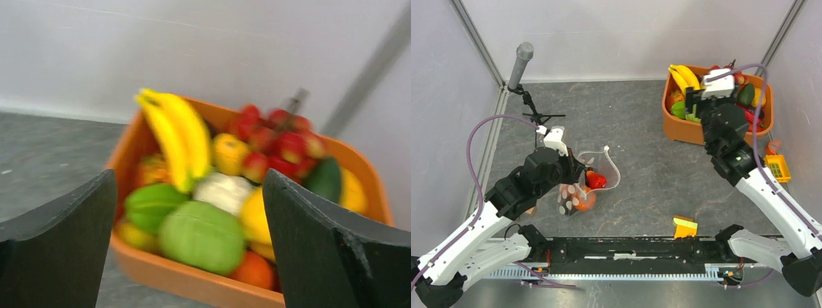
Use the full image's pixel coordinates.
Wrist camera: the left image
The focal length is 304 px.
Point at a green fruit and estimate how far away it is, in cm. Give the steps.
Position in the image: (202, 234)
Edges: (162, 222), (246, 249)
Size in pixels = √((246 - 162)² + (249 - 222)²) = 88 px
Physical size ≈ 10.1 cm
Depth = focal length · physical size / size in pixels = 304 · 10.1 / 88 = 34.9 cm
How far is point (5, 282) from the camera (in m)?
0.06
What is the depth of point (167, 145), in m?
0.44
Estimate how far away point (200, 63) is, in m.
0.60
